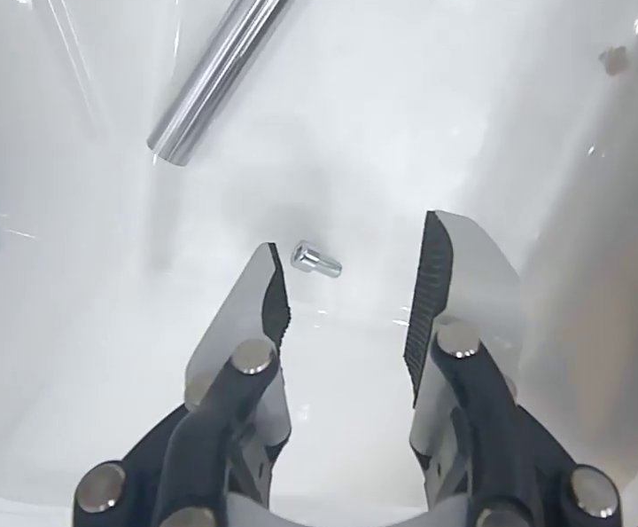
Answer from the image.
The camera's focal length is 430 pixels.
Is the tiny steel screw at (315, 263) nearer the camera than the chrome rod at (272, 0), or is it the reverse? Answer in a sentence. -> For the tiny steel screw at (315, 263) versus the chrome rod at (272, 0), closer to the camera is the chrome rod.
I'd like the distance from the camera to the surface at (616, 170). (in meters) Answer in a sentence. -> In this image, the depth of the surface at (616, 170) is roughly 0.155 metres.
Does the surface at (118, 9) sit beyond the 0.068 metres mark from the camera? Answer yes or no. -> yes
Tell me whether the surface at (336, 161) is closer to the camera than the surface at (569, 517). Answer yes or no. -> no
